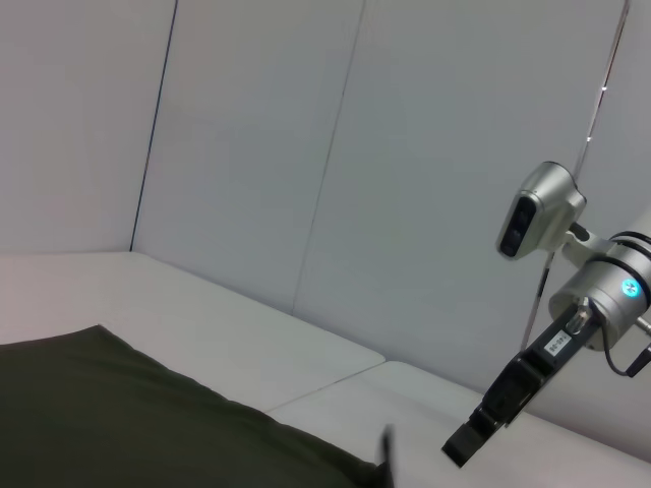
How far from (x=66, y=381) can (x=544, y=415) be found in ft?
1.95

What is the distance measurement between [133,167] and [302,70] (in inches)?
13.95

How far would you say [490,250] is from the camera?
2.786 ft

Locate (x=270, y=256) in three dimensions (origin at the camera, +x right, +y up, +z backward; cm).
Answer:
(-8.0, -1.6, -102.3)

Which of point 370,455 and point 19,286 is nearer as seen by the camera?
point 370,455

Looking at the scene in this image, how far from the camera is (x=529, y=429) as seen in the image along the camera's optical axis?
77.8 centimetres

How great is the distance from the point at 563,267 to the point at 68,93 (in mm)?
759

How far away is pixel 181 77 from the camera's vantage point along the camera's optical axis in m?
1.08

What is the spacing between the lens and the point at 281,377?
2.436 ft

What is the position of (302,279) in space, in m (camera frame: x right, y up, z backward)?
(-0.026, -0.052, -0.996)

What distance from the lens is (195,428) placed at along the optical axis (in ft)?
1.84

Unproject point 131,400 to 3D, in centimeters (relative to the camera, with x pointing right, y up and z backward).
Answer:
(-17.6, -14.4, -58.7)

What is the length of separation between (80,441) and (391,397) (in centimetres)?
38.8

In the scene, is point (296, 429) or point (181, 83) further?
point (181, 83)

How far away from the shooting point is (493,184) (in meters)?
0.84

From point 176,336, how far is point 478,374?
0.42 meters

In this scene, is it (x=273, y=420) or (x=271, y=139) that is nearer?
(x=273, y=420)

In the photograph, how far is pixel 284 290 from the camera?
3.329 feet

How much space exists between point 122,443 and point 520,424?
50.0 cm

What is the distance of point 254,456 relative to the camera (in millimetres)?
537

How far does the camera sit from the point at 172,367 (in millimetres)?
694
